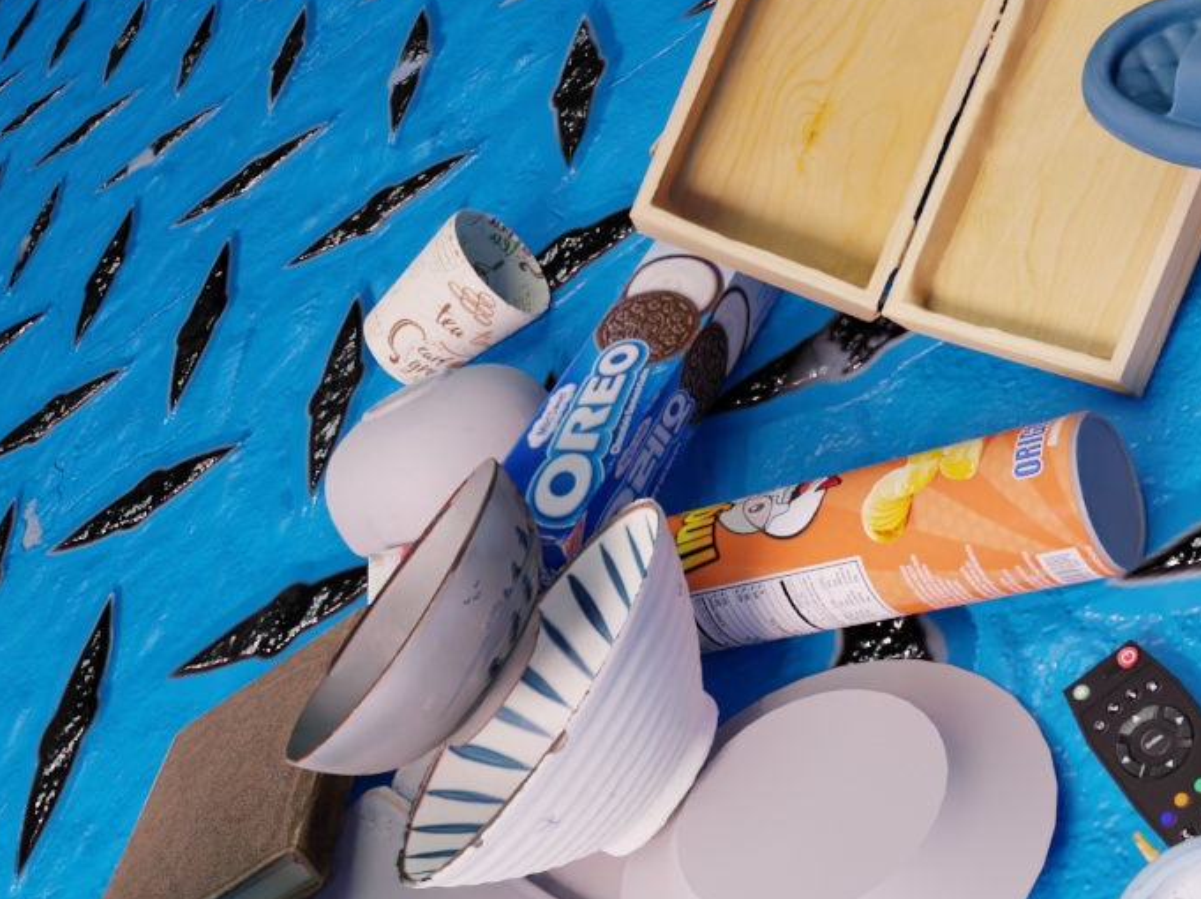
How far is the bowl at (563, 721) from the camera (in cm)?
64.5
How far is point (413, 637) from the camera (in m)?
0.633
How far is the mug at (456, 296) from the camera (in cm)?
102.9
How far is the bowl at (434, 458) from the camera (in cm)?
87.3
